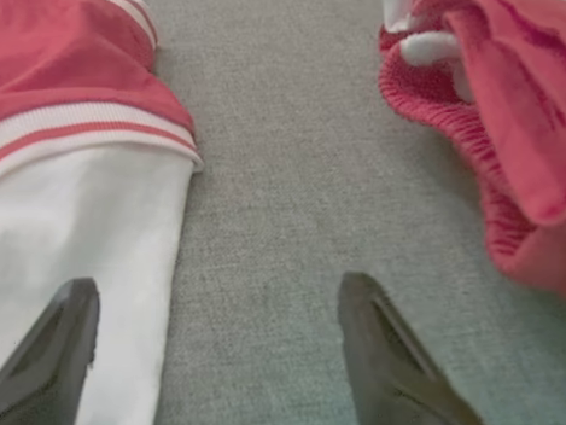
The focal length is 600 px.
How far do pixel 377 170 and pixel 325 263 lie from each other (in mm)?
40

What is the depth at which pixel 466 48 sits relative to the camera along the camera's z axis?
14.4 cm

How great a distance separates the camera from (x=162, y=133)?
16.7 cm

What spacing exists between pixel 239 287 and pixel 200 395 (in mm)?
30

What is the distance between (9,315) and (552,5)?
0.447ft

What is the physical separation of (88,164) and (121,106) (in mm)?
24

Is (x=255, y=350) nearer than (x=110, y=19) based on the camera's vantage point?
Yes

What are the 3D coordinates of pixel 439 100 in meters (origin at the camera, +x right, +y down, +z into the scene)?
(0.045, -0.032, 0.181)

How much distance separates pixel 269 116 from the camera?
0.196m

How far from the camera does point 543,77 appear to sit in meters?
0.121

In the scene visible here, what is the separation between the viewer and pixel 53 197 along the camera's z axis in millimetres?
146

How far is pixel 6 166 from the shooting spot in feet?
0.489

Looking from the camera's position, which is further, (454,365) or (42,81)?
(42,81)

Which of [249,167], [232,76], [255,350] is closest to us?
[255,350]

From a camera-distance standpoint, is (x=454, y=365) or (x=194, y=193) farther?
(x=194, y=193)

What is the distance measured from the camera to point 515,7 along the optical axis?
0.133 meters

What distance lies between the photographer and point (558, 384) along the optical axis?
131mm

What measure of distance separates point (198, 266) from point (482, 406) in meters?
0.071

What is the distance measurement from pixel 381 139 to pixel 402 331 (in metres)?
0.105

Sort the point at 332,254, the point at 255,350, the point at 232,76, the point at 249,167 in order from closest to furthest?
the point at 255,350
the point at 332,254
the point at 249,167
the point at 232,76

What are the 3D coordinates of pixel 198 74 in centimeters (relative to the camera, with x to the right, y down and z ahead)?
(-3.1, -5.0, 21.5)

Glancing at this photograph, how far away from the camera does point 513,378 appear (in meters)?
0.132

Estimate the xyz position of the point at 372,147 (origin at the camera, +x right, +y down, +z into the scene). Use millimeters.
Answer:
(26, -19, 186)
